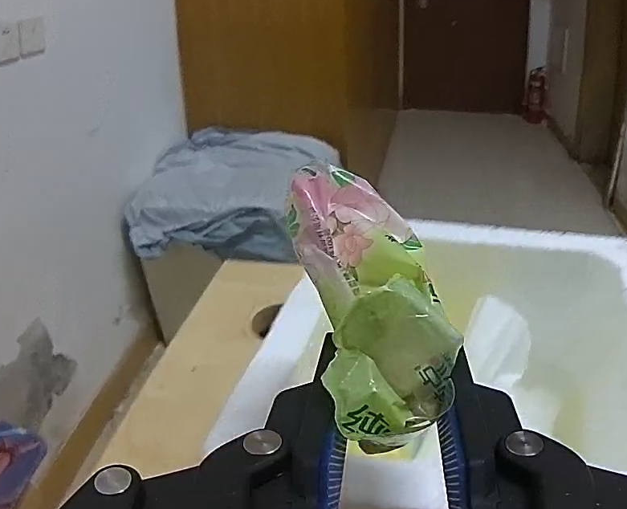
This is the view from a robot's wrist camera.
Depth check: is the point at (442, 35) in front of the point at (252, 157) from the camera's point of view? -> no
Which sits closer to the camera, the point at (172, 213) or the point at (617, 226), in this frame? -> the point at (172, 213)
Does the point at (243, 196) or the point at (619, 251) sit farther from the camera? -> the point at (243, 196)
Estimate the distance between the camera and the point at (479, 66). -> about 3.63 meters
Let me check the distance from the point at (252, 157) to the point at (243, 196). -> about 0.23 meters
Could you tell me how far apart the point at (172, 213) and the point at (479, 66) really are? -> about 3.20 meters
